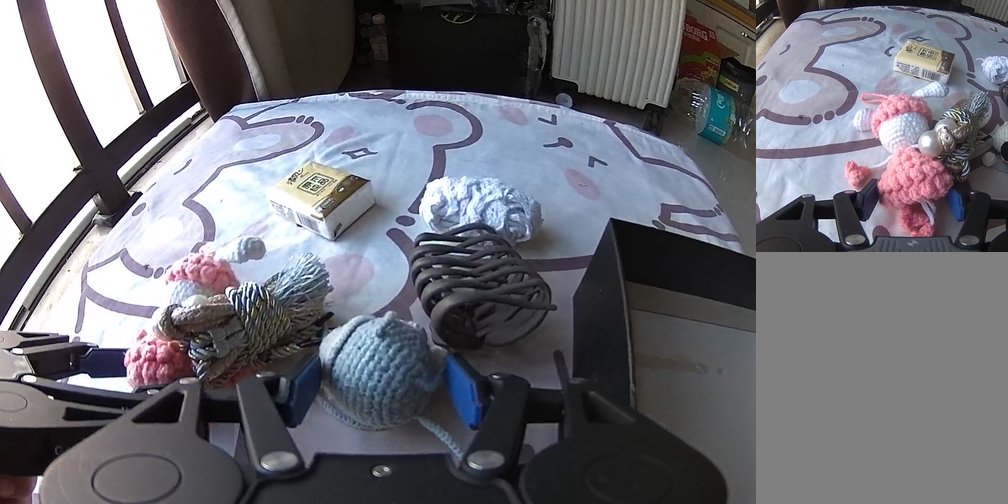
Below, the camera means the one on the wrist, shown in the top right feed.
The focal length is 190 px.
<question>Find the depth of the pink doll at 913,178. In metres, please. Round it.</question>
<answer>0.12</answer>
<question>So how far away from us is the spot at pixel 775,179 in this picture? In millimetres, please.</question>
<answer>172</answer>
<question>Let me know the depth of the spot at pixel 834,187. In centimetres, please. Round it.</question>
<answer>17</answer>
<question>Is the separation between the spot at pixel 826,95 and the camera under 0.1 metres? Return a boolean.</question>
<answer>false</answer>
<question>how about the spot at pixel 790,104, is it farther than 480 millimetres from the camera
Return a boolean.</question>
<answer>false</answer>
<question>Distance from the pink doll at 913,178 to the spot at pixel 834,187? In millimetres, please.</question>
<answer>83</answer>
